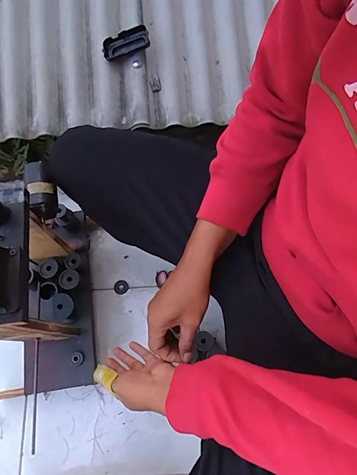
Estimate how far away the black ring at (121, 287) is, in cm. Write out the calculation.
Edges: (113, 288), (129, 288)
Physical size ≈ 4.0 cm
Size in the image = 129 − 113 = 16 px
Focal length ≈ 340 px
Depth = focal length × physical size ÷ size in the image = 340 × 4.0 ÷ 16 = 85.0 cm
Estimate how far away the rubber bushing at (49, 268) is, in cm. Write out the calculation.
Edges: (48, 258), (48, 279)
Physical size ≈ 4.5 cm
Size in the image = 279 − 258 = 21 px
Depth = focal length × physical size ÷ size in the image = 340 × 4.5 ÷ 21 = 72.9 cm
